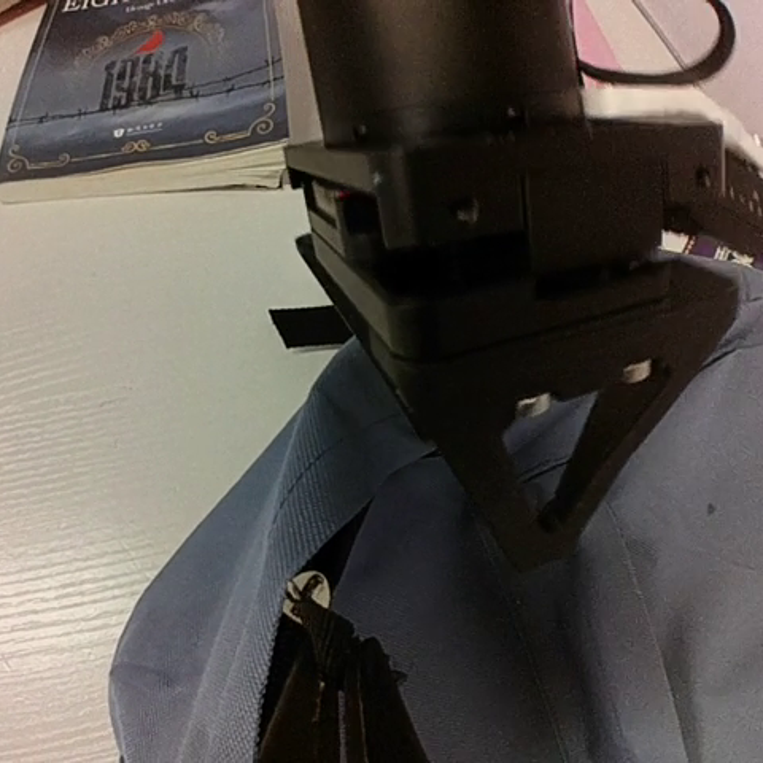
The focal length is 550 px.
- Fingers up or down in cam image for the fabric near (700, 631): Down.
- end effector approach offset of the fabric near (700, 631): 53 mm.
- lateral correction for the fabric near (700, 631): Right 143 mm.
